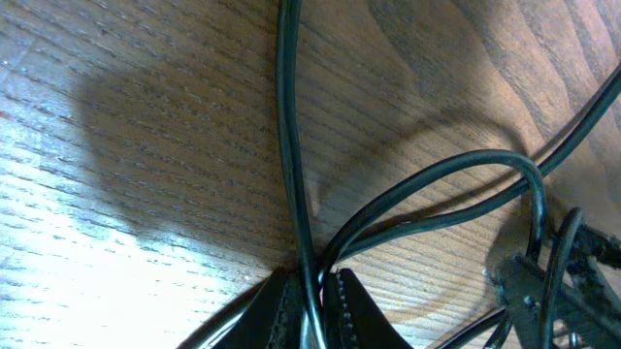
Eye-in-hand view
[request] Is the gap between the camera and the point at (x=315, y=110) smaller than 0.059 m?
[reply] no
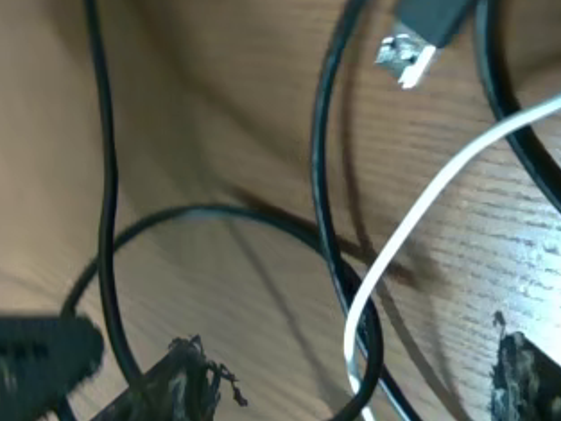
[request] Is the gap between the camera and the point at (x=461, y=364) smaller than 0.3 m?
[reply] yes
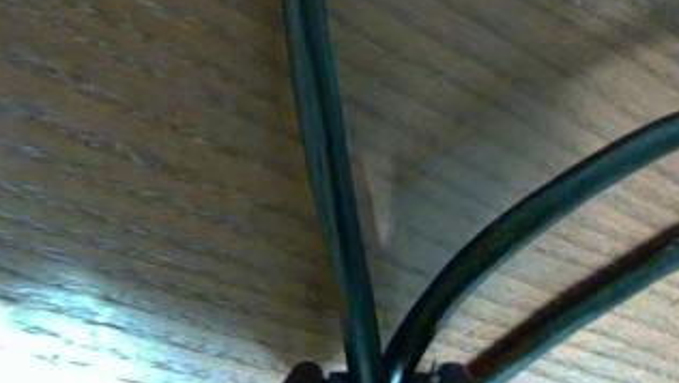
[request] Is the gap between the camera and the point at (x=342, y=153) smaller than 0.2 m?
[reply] yes
